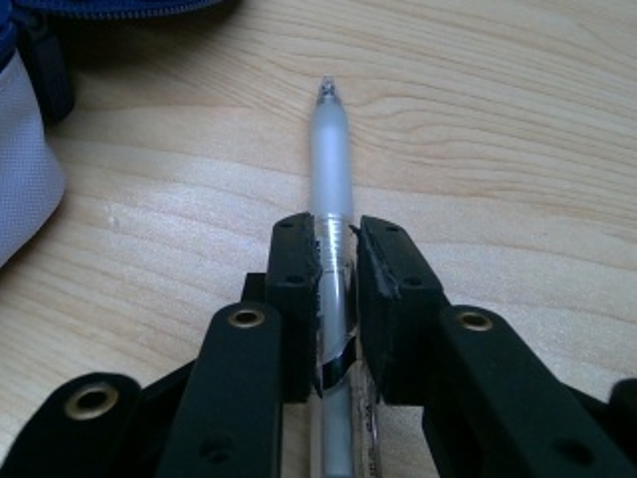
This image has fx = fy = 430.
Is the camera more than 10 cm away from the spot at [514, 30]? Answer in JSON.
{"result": true}
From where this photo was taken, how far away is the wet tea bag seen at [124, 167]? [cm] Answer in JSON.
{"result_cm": null}
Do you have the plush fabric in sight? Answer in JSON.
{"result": false}
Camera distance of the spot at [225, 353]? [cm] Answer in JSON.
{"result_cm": 6.2}
